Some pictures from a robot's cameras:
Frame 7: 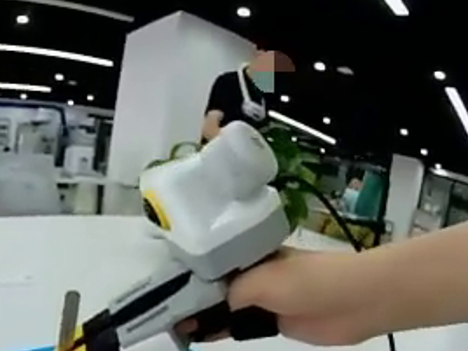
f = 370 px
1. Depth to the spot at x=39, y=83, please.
16 feet
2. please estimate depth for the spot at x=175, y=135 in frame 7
10 feet
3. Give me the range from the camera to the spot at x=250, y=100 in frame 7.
6 feet
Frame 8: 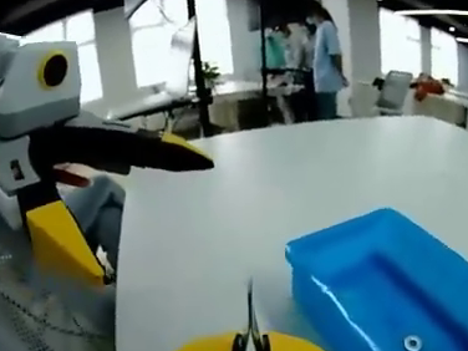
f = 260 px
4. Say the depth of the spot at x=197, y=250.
1 foot
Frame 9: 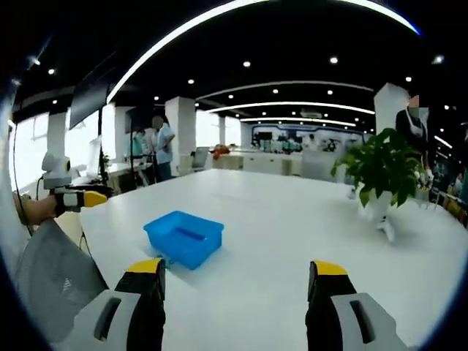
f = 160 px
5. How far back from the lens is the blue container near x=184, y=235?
1 foot
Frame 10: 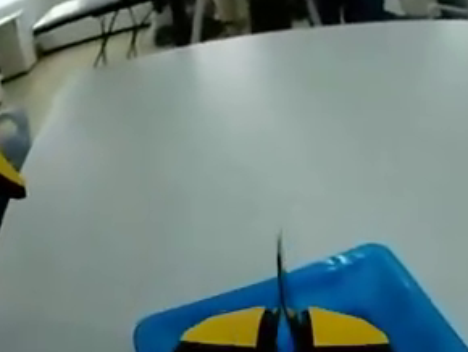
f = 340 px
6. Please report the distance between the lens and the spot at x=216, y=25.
8 feet
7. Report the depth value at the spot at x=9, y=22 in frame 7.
12 feet
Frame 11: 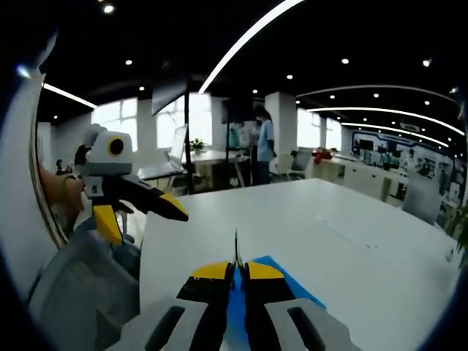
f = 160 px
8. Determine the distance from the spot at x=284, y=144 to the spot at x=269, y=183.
7 feet
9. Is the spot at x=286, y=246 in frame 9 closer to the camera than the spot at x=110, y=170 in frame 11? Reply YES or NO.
NO
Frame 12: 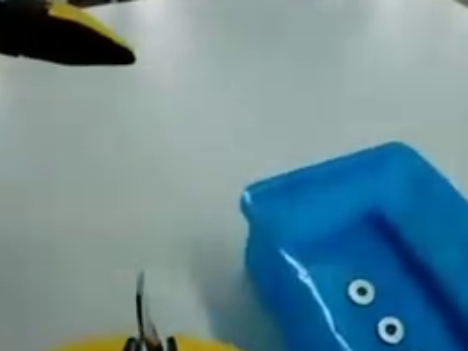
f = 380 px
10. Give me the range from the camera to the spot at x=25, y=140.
1 foot
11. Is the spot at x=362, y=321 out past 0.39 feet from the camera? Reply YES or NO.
YES
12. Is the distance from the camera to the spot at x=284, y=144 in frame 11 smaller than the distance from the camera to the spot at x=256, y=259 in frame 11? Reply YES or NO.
NO
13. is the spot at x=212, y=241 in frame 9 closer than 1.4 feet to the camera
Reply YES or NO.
YES
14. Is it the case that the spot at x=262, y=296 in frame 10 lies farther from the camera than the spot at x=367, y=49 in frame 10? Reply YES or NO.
NO
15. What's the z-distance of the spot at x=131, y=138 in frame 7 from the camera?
11 feet
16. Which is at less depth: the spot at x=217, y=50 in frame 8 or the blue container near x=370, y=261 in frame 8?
the blue container near x=370, y=261 in frame 8
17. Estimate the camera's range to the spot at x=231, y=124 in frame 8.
10 feet
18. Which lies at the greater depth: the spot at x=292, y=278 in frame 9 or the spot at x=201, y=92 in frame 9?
the spot at x=201, y=92 in frame 9
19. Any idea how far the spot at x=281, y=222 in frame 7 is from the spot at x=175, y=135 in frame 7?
10 feet
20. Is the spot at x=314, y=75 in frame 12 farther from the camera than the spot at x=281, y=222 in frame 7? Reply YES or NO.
YES
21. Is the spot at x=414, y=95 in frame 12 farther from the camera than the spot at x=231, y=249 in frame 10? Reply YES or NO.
YES
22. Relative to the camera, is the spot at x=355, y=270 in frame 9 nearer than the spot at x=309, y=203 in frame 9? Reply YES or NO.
YES
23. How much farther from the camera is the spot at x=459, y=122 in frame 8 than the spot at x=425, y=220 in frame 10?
6 feet
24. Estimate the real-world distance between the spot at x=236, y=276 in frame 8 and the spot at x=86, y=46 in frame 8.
15 feet
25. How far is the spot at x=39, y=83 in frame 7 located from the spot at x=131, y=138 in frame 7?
8 feet
